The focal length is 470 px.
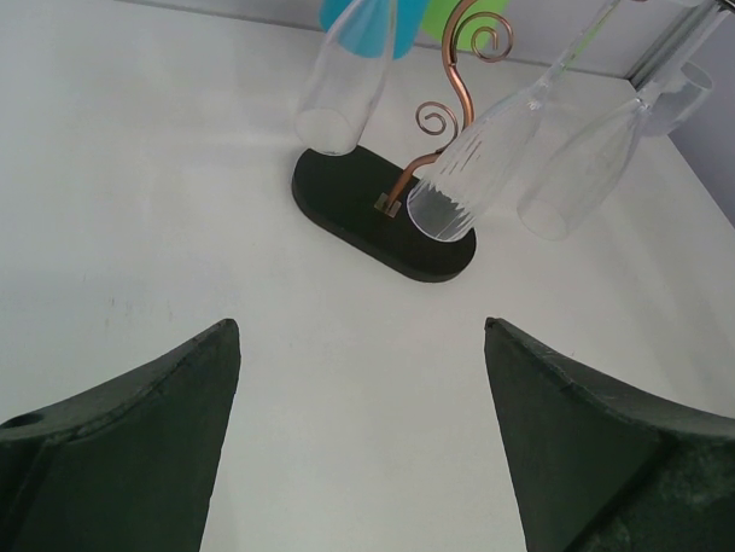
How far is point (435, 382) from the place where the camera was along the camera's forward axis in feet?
1.462

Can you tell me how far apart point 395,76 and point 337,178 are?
0.254 meters

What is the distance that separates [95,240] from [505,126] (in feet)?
1.180

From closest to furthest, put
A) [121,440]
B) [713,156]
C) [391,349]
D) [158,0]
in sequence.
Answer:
[121,440] → [391,349] → [158,0] → [713,156]

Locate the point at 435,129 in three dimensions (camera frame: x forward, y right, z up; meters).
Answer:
(0.644, 0.093, 0.201)

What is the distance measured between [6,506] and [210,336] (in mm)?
70

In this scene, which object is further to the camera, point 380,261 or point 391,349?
point 380,261

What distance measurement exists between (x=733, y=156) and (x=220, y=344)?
3.204ft

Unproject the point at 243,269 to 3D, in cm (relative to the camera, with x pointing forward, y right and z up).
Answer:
(44.3, -11.7, 0.6)

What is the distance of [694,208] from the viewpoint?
2.461 feet

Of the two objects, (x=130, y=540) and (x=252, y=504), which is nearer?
(x=130, y=540)

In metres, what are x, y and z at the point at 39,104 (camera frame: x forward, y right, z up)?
(0.467, -0.331, 0.173)

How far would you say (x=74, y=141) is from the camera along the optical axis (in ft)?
1.500

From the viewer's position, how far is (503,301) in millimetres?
523

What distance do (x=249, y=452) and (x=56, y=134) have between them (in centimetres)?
36.0

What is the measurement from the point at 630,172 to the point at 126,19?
0.756 metres

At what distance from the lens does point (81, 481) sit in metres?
0.066

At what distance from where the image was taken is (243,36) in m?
0.621

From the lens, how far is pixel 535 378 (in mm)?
104

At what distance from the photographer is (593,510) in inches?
3.12

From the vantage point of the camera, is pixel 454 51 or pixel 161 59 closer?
pixel 454 51

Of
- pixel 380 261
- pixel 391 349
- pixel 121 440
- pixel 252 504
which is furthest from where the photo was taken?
pixel 380 261

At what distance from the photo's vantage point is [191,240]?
1.447ft
